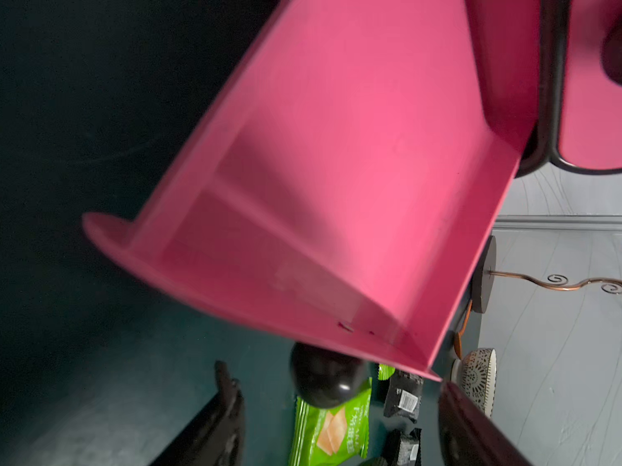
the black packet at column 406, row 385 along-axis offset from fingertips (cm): 12
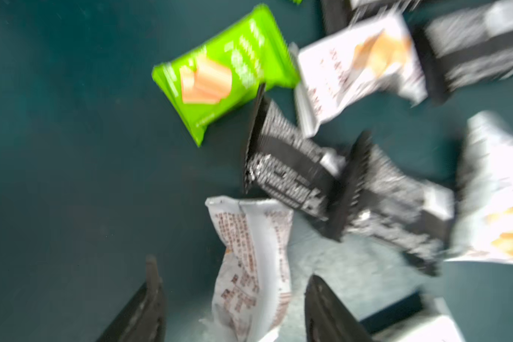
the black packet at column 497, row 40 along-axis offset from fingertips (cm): 10
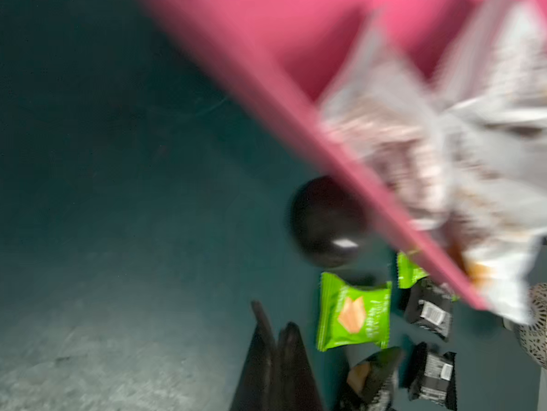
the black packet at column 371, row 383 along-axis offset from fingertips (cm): 8
